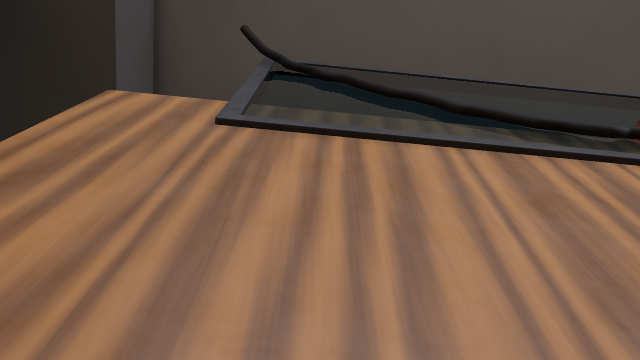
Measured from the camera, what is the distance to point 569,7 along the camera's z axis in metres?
1.80

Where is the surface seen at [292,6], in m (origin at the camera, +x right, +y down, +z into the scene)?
(-0.087, -0.550, 1.802)

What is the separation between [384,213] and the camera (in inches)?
20.21

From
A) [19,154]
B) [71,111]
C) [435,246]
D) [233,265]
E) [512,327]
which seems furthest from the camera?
[71,111]

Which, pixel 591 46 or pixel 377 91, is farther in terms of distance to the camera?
pixel 591 46

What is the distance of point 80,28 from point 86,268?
1.30 m

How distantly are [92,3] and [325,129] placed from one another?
1002 millimetres

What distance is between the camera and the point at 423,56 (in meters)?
1.85

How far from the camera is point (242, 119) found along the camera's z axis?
0.76 m

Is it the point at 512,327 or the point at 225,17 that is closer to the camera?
the point at 512,327

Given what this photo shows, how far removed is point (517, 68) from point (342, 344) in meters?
1.73

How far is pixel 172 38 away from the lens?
6.023ft

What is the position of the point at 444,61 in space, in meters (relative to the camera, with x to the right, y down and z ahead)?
(0.406, -0.386, 1.854)

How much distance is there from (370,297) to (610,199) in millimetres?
380

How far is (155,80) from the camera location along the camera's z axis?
188.0 cm

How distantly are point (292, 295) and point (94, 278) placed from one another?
12.5cm

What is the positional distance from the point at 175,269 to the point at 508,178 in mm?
422

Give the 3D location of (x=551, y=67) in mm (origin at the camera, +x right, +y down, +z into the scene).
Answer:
(756, -368, 1859)

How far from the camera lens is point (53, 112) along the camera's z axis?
1560mm

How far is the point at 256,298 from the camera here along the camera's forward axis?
0.35 m

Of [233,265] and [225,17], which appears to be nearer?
[233,265]

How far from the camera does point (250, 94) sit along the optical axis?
92.6cm

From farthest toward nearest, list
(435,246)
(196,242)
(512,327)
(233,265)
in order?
(435,246)
(196,242)
(233,265)
(512,327)
